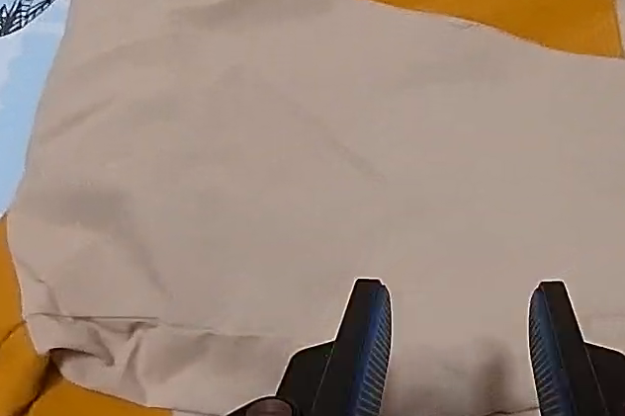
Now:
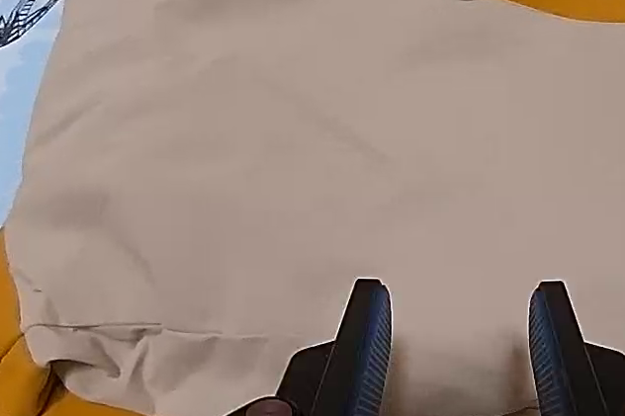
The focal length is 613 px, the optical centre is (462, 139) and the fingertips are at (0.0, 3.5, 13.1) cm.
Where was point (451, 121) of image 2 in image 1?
[443, 141]
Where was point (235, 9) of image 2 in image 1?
[245, 21]
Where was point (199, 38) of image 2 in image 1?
[208, 46]
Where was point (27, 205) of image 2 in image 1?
[31, 197]
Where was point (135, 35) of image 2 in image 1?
[146, 39]
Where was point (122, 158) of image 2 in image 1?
[129, 159]
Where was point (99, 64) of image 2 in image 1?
[109, 66]
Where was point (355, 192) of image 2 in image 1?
[351, 202]
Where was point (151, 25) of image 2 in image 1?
[162, 31]
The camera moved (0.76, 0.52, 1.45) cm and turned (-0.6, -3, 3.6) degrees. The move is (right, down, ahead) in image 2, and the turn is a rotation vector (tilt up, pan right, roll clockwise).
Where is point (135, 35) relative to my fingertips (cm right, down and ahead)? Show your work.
Match in image 1: (146, 39)
Lens distortion: large, but it has little effect on this depth
With the camera's turn undone = (146, 39) rotated by (0.6, 3, -3.6) degrees = (179, 54)
Shift in x = 179 - 135 = 44 px
Pixels from centre = 179 - 462 = -283 px
Depth = (focal length * move right - pixels from centre * move ahead) / shift = (613 * 0.76 - (-283) * 1.45) / 44 = (465.88 - (-410.35)) / 44 = 876.23 / 44 = 19.9 cm
Right of the camera ≈ -12.0 cm
Down from the camera ≈ -3.8 cm
From the fingertips = (right, down, depth) - fingertips = (-12.0, -3.8, 19.9) - (0.0, 3.5, 13.1) = (-12.0, -7.3, 6.8) cm
Would the fingertips close on that exact spot? no
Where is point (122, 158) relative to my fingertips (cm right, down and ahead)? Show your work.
Match in image 1: (129, 159)
Lens distortion: large, but it has little effect on this depth
With the camera's turn undone = (129, 159) rotated by (0.6, 3, -3.6) degrees = (171, 171)
Shift in x = 171 - 122 = 49 px
Pixels from centre = 171 - 462 = -291 px
Depth = (focal length * move right - pixels from centre * move ahead) / shift = (613 * 0.76 - (-291) * 1.45) / 49 = (465.88 - (-421.95)) / 49 = 887.83 / 49 = 18.1 cm
Right of the camera ≈ -11.3 cm
Down from the camera ≈ 0.6 cm
From the fingertips = (right, down, depth) - fingertips = (-11.3, 0.6, 18.1) - (0.0, 3.5, 13.1) = (-11.3, -2.9, 5.0) cm
Would the fingertips close on that exact spot? no
